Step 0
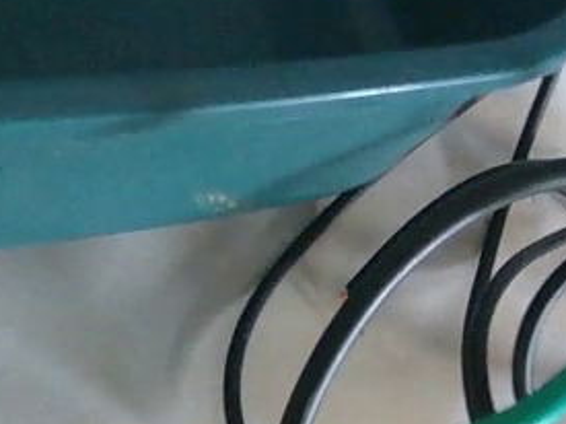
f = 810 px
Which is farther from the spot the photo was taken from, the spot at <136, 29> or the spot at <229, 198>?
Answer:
the spot at <136, 29>
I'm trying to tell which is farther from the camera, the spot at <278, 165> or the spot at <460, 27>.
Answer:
the spot at <460, 27>
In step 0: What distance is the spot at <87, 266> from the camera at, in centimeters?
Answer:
around 14.7 cm
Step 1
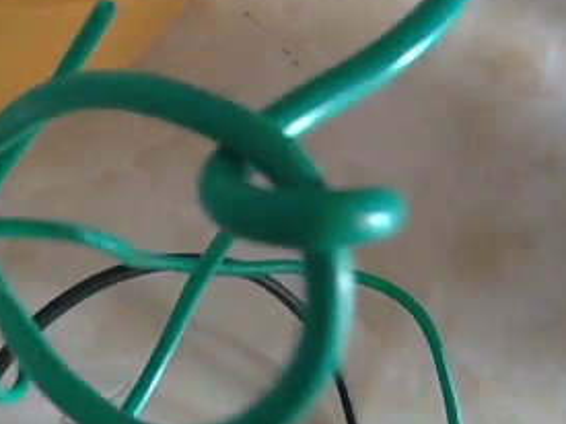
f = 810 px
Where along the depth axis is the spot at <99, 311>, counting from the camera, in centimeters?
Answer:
around 19.5 cm
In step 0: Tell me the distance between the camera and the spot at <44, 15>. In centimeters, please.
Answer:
around 16.4 cm
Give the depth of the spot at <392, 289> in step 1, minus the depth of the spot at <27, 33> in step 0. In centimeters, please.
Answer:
5.9 cm
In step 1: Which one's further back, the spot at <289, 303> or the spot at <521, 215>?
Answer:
the spot at <521, 215>
